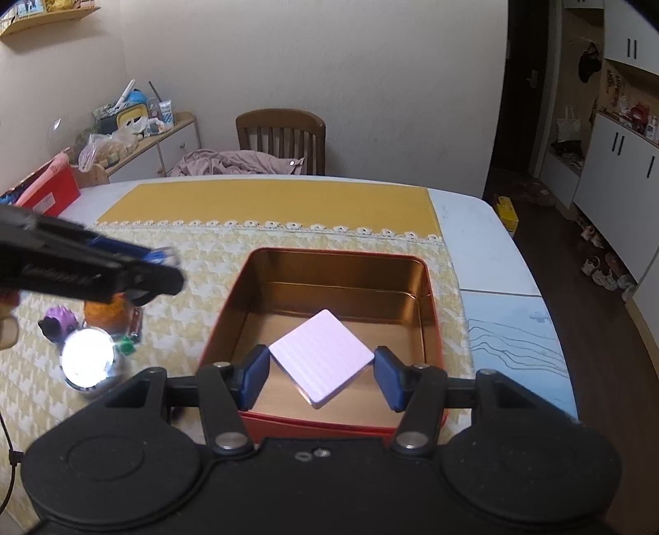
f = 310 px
Could you estimate how far pixel (195, 268) is from the camera? A rough figure will do. 40cm
Could you estimate how far pixel (337, 96) is from the camera? A rough figure will do. 105cm
Could you estimate how far pixel (151, 198) is from the camera? A rough figure will do. 58cm
